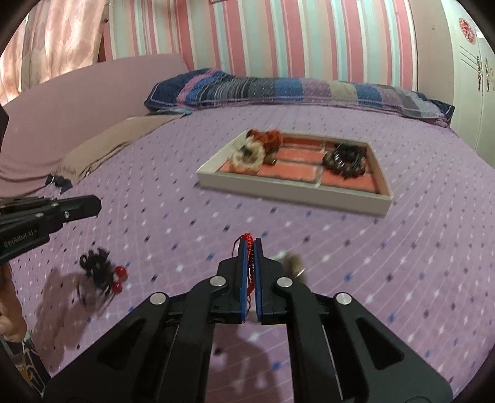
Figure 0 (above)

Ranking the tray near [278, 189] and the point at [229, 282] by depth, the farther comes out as the tray near [278, 189].
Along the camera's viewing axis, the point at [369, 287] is 0.155 meters out.
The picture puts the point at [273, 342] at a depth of 0.132 meters.
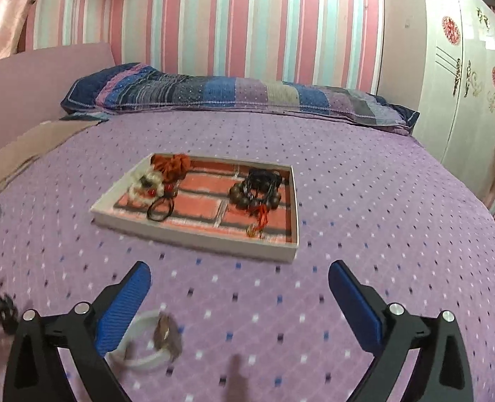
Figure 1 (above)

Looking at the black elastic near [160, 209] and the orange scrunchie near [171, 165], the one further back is the orange scrunchie.
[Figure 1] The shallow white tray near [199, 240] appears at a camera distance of 0.284 meters.
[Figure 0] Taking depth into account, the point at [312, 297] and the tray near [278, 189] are 0.229 meters apart.
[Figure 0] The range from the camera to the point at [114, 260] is 0.215 meters.
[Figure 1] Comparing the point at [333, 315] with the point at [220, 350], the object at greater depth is the point at [333, 315].
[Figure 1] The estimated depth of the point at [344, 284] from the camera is 0.092 meters.
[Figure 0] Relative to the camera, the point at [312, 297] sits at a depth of 0.061 meters.
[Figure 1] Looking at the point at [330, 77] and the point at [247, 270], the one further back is the point at [330, 77].
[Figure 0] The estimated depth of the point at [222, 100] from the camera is 1.056 meters.
